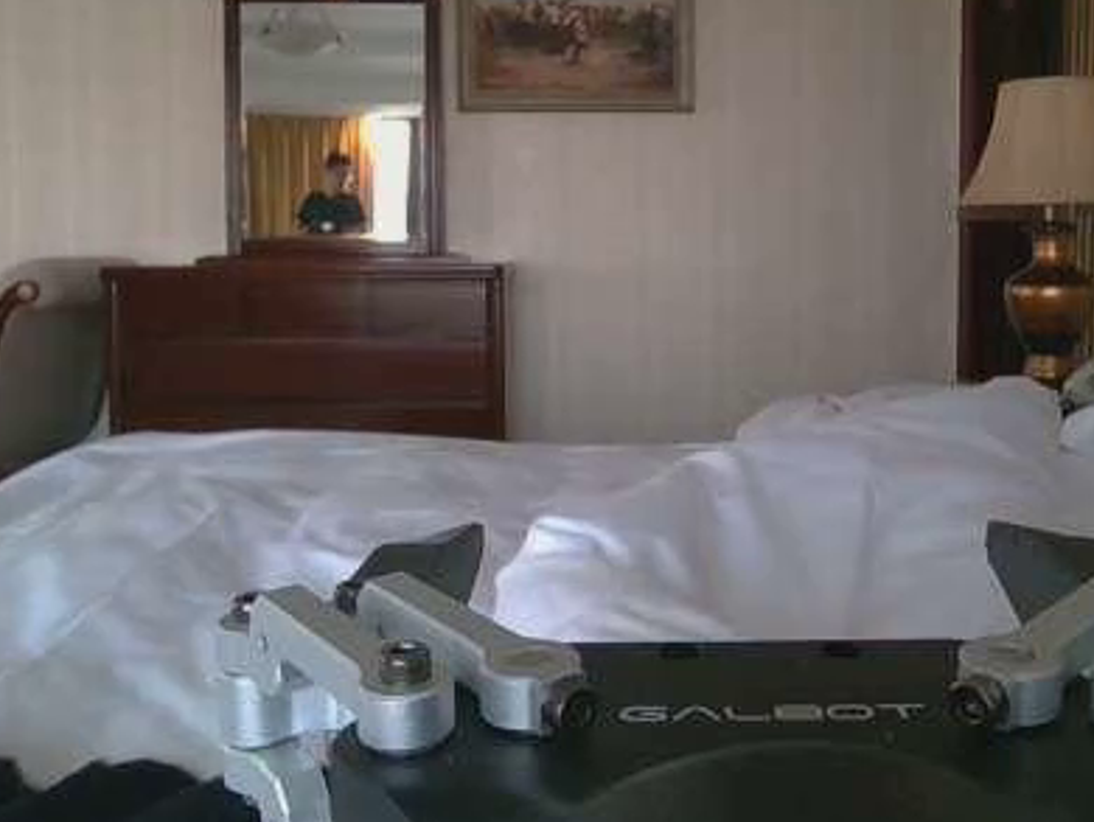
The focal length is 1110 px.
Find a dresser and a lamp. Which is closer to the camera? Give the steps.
Dresser: at (366, 346), depth ≈ 326.7 cm
Lamp: at (1050, 164), depth ≈ 248.0 cm
Comparison: 248.0 < 326.7
Answer: lamp
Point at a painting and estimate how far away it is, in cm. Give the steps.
Position in the image: (576, 18)
Endpoints: (458, 22), (691, 22)
Apparent size = 691 - 458 = 233 px
True size ≈ 78.4 cm
Distance = focal length × true size / apparent size = 1110 × 78.4 / 233 = 373.5 cm
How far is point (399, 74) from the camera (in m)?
3.663
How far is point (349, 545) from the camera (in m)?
1.146
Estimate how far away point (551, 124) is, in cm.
375.5
